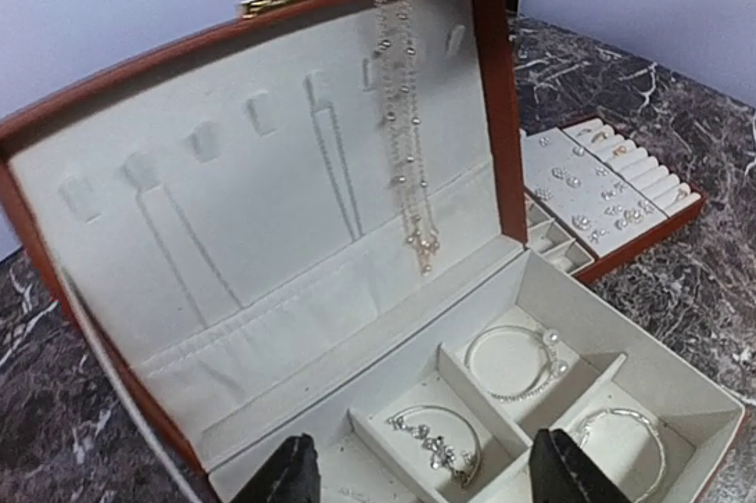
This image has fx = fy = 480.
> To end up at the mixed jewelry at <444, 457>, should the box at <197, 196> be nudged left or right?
right
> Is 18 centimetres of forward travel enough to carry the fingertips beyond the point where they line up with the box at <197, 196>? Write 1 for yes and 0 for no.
1
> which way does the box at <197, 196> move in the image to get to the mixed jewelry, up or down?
down
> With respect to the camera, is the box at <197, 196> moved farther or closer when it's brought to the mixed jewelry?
farther
